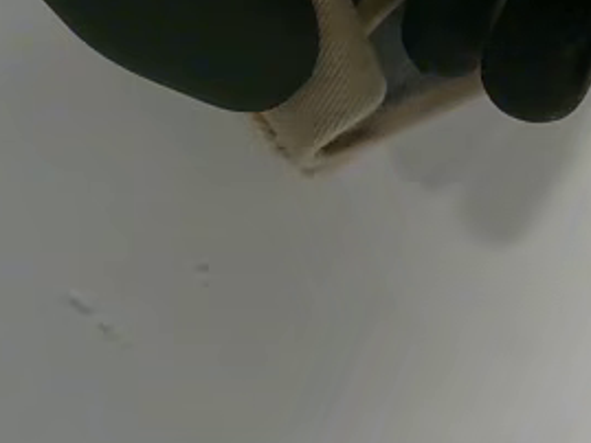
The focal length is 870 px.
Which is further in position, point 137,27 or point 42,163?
point 42,163

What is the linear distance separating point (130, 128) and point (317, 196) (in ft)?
0.09

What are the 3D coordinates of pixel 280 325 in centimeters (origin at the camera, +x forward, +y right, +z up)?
(12.6, -0.2, -1.5)

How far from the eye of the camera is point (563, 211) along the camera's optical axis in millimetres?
143

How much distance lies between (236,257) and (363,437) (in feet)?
0.10

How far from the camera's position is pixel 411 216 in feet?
0.44

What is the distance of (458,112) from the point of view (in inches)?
5.47

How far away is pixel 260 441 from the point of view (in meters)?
0.12

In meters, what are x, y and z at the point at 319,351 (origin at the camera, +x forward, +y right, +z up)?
(0.127, 0.004, -0.019)

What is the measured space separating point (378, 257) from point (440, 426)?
27 millimetres

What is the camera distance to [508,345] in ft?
0.45

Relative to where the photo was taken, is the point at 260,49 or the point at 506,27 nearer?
the point at 260,49

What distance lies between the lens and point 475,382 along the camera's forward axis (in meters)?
0.13

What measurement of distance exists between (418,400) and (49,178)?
0.202 ft

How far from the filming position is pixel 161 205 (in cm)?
12.3

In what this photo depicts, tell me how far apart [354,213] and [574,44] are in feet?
0.14

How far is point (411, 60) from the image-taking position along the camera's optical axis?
138 mm

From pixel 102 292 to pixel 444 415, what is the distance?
0.05 meters

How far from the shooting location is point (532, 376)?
138 mm

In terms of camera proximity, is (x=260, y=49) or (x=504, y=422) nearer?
(x=260, y=49)

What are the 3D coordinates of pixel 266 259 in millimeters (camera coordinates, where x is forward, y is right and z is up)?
(127, -4, -5)
